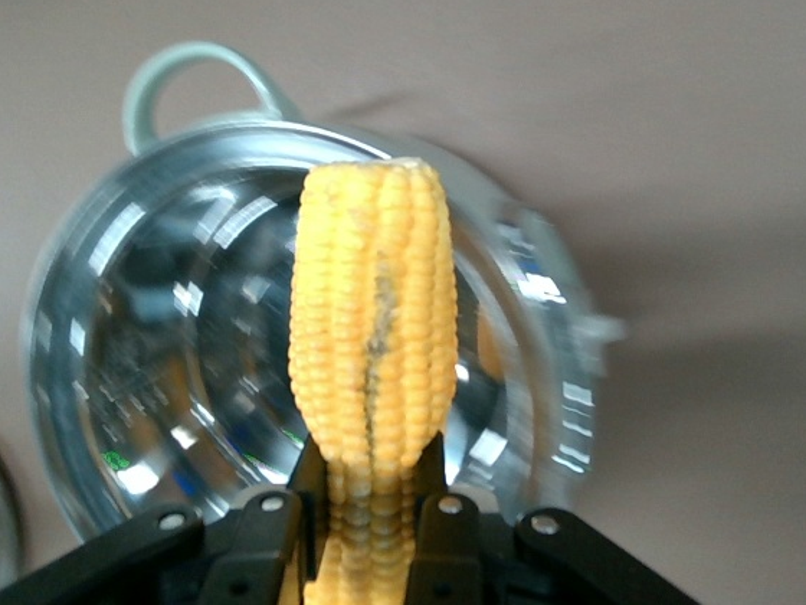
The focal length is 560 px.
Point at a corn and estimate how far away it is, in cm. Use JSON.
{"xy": [374, 284], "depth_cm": 14.2}
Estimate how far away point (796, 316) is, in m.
0.297
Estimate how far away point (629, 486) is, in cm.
33.0
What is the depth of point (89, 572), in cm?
9.6
